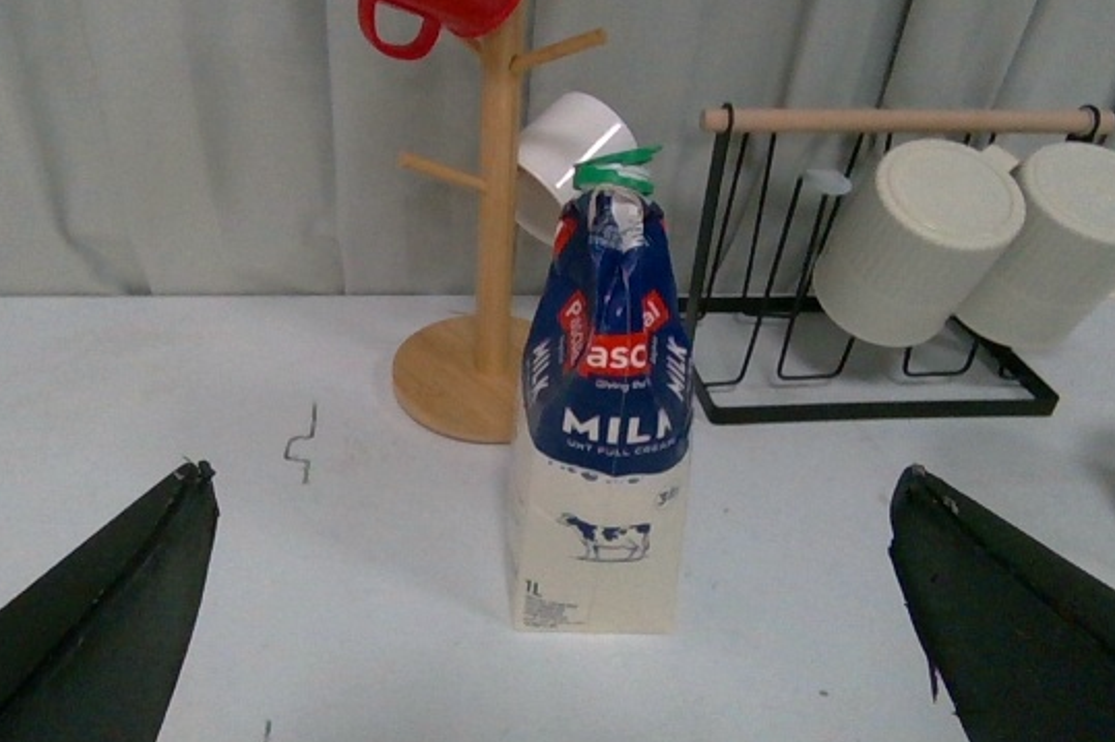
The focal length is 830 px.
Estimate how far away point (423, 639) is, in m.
0.37
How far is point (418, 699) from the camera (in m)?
0.35
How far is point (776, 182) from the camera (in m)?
0.55
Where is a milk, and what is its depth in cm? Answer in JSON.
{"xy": [607, 412], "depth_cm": 30.1}
